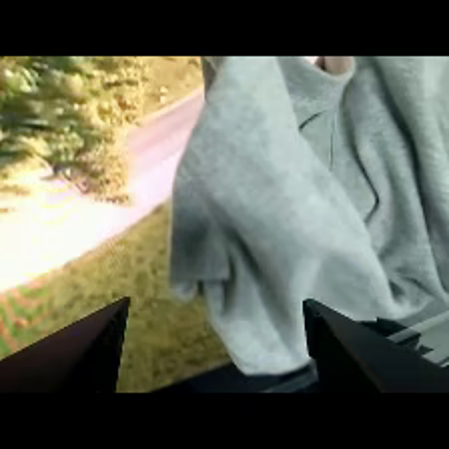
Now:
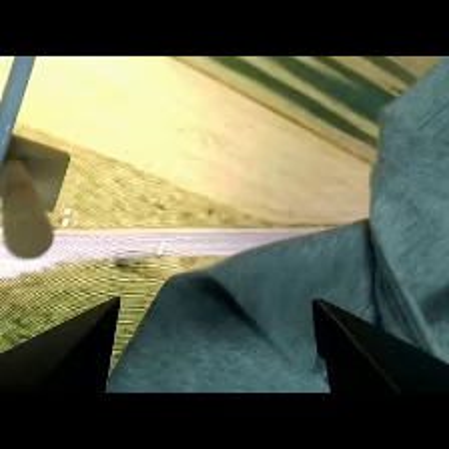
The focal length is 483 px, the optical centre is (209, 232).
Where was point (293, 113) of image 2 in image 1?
out of view
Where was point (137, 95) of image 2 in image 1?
out of view
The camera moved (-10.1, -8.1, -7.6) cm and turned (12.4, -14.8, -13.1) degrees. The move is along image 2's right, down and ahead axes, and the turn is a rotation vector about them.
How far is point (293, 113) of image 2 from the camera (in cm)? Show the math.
In image 1: out of view, so can't triangulate
Estimated depth ≈ 21.8 cm
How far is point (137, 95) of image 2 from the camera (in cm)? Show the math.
In image 1: out of view, so can't triangulate
Estimated depth ≈ 18.9 cm
